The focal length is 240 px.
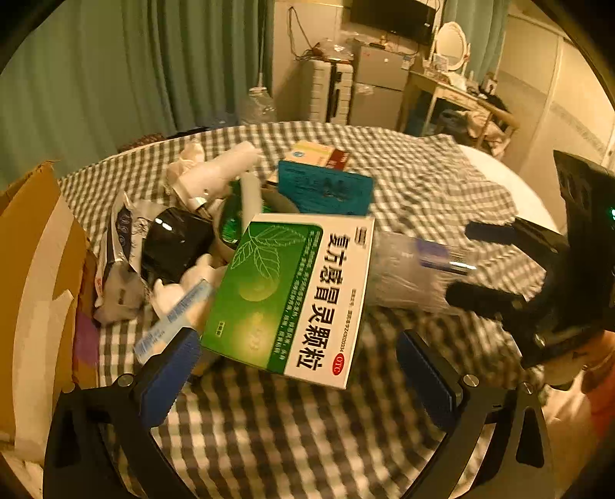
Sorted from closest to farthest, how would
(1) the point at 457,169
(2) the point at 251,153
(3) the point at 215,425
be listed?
(3) the point at 215,425 → (2) the point at 251,153 → (1) the point at 457,169

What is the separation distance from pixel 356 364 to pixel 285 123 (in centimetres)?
36.7

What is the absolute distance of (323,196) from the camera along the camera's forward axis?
0.715ft

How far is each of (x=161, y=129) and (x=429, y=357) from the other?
6.857 ft

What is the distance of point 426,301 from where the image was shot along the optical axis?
163 millimetres

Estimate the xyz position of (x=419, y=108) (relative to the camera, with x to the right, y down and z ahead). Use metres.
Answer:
(0.972, -1.235, 1.413)

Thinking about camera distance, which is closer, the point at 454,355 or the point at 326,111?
the point at 454,355

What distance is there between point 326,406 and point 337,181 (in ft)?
0.618

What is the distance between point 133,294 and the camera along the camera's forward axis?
16.5 centimetres

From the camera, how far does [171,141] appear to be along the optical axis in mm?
322

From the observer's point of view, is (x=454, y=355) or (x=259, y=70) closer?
(x=454, y=355)

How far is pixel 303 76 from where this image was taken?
4.248ft

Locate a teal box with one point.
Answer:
(326, 188)

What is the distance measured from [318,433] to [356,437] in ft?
0.095

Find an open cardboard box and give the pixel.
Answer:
(34, 292)

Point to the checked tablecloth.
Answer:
[292,430]

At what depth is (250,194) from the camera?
202mm

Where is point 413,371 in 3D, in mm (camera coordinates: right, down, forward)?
(48, 45, 82)

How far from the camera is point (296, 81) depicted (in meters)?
1.426

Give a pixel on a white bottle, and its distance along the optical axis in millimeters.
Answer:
[218, 172], 222 millimeters

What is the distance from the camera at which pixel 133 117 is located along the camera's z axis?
1.052 m

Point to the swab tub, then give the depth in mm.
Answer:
(408, 268), 161 mm
